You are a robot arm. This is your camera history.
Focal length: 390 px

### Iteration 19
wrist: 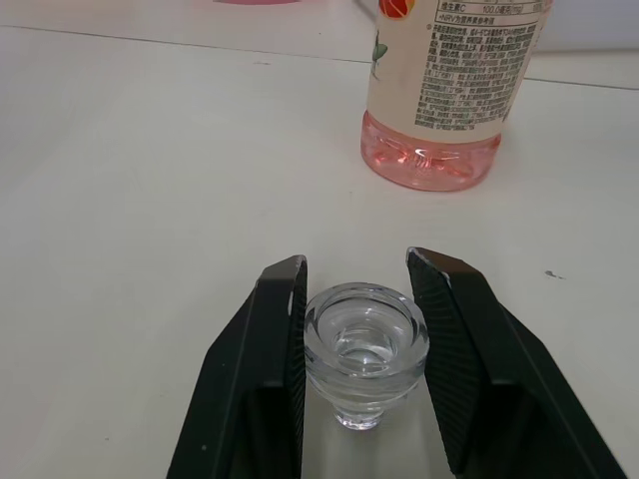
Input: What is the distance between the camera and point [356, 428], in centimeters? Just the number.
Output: 9.3

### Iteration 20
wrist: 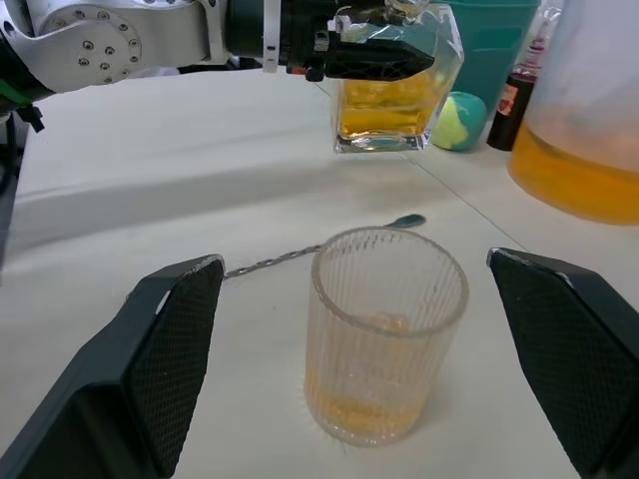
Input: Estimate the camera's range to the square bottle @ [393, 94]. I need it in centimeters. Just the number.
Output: 34.3
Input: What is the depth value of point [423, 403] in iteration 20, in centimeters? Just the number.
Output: 20.7

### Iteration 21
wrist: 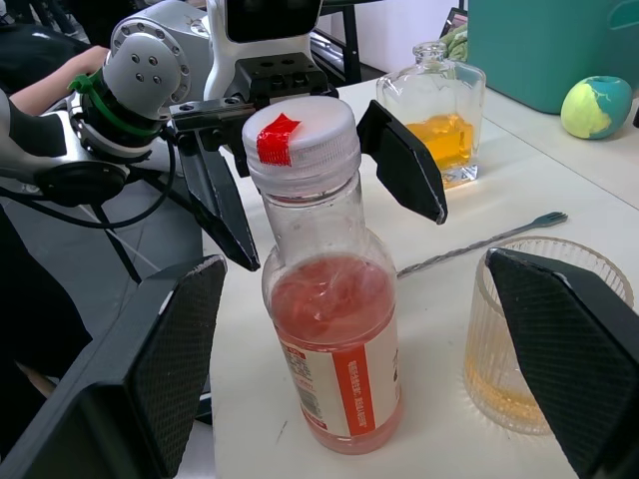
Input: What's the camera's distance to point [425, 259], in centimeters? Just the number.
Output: 33.9
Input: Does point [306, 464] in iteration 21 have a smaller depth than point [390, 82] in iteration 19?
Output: No.
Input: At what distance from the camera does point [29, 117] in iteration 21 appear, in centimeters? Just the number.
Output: 29.0
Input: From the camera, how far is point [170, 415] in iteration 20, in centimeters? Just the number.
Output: 6.9
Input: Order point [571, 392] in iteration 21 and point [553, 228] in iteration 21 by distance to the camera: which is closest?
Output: point [571, 392] in iteration 21
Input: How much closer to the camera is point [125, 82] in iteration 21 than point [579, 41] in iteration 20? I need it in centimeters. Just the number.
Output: 7.0
